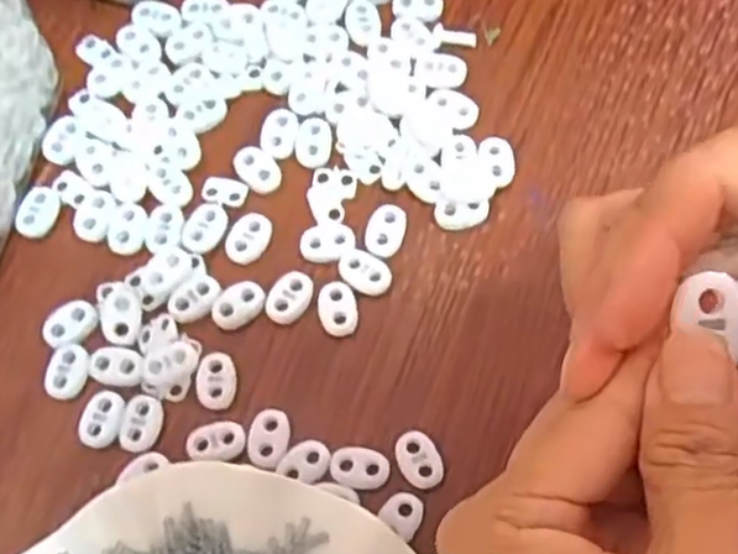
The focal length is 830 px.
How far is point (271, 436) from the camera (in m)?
0.321
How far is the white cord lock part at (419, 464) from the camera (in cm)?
31.9
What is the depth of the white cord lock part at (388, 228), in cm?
34.5
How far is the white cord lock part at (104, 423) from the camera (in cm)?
32.6
